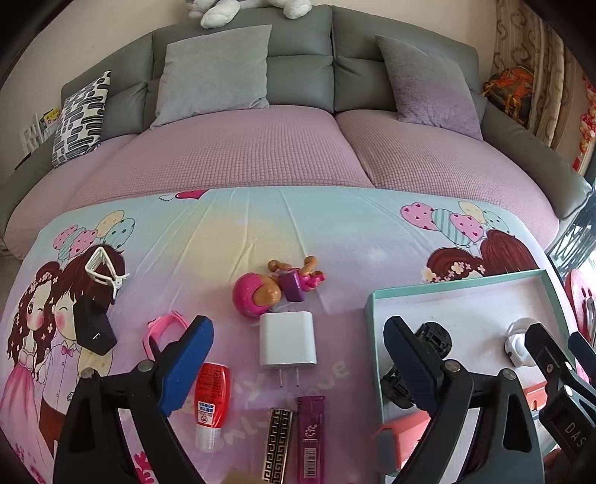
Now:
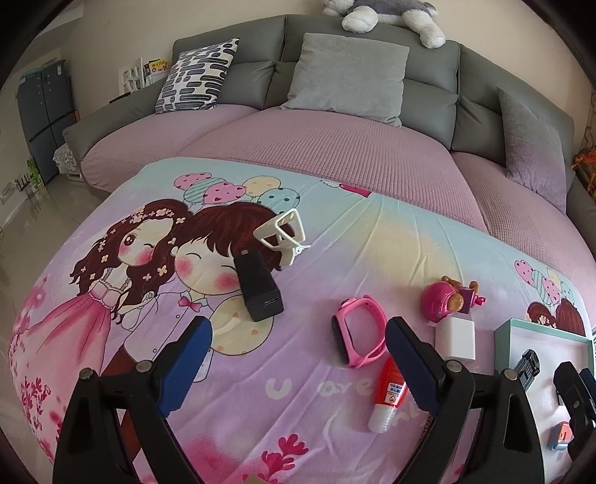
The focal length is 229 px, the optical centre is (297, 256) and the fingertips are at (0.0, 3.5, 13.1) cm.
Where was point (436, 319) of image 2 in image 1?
[255, 318]
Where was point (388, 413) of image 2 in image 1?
[208, 433]
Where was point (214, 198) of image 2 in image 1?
[76, 250]
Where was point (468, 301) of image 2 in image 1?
[293, 287]
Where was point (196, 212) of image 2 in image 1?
[64, 269]
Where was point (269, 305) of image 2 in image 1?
[97, 340]
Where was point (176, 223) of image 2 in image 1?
[53, 283]
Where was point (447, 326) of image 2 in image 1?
[264, 326]
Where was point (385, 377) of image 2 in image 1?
[196, 395]
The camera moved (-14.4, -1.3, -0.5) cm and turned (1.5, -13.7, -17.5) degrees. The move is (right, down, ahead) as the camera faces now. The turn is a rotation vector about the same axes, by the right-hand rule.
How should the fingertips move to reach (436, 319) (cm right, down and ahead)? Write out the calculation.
Match in image 1: (255, 318)
Lens distortion: too large to triangulate
Depth by eye ≈ 19.2 cm
Right of the camera ≈ 13.9 cm
Down from the camera ≈ 6.4 cm
Offset = (right, down, depth) - fingertips = (13.9, 6.4, 19.2) - (0.0, 3.5, 13.1) = (13.9, 2.9, 6.1) cm
Would the fingertips close on that exact spot? no
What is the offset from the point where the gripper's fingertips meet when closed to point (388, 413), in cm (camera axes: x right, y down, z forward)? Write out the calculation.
Match in image 1: (208, 433)
Lens distortion: too large to triangulate
Depth by eye ≈ 13.8 cm
Right of the camera ≈ 7.2 cm
Down from the camera ≈ 12.4 cm
Offset = (right, down, depth) - fingertips = (7.2, 12.4, 13.8) - (0.0, 3.5, 13.1) = (7.2, 8.9, 0.7) cm
Would the fingertips close on that exact spot? no
